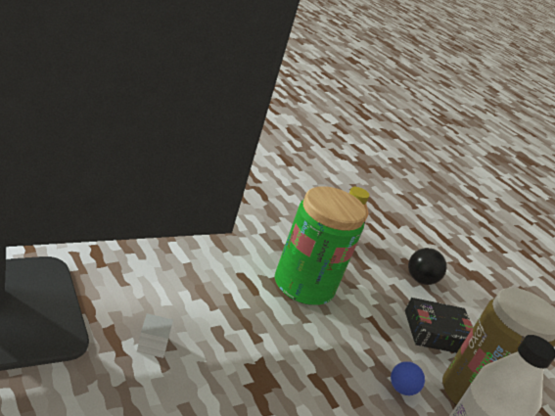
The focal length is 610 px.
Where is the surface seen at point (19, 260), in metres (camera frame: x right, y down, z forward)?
(-0.320, 0.066, 0.734)

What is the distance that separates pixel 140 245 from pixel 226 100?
0.300 m

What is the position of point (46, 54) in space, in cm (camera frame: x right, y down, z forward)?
(-20.2, -13.5, 52.1)

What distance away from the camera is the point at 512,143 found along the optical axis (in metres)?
1.602

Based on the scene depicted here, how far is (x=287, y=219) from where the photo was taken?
1.004m

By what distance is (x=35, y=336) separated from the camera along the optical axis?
0.646 metres

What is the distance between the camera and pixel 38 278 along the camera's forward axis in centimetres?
71.9

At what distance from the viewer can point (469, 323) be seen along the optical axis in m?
0.861

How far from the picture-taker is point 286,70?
160.9cm

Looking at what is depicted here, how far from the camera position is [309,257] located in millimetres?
792

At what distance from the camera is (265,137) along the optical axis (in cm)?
124.1
